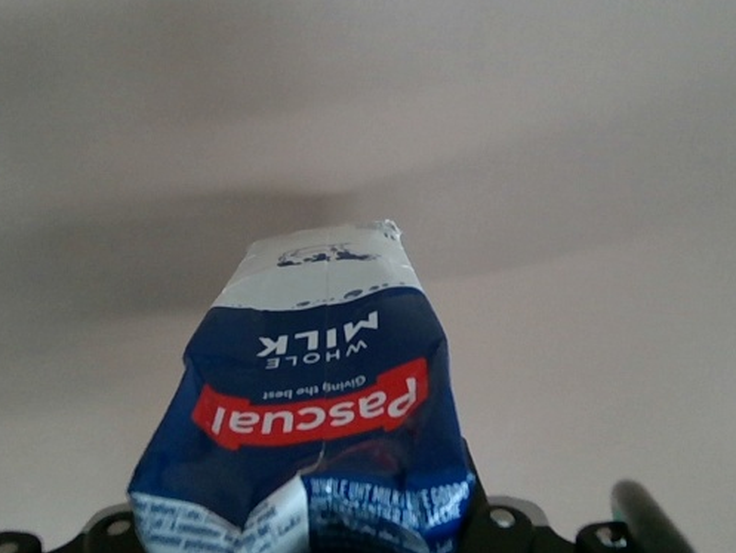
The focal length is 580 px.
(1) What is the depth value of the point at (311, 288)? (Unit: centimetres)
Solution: 16.4
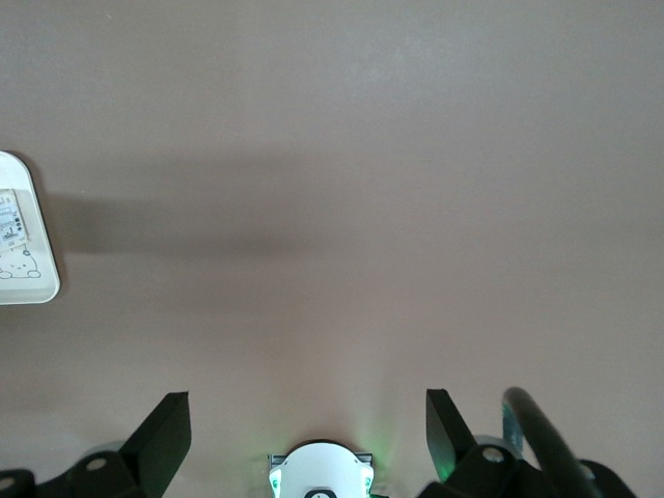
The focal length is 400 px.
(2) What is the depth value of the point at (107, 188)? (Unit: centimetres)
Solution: 54.4
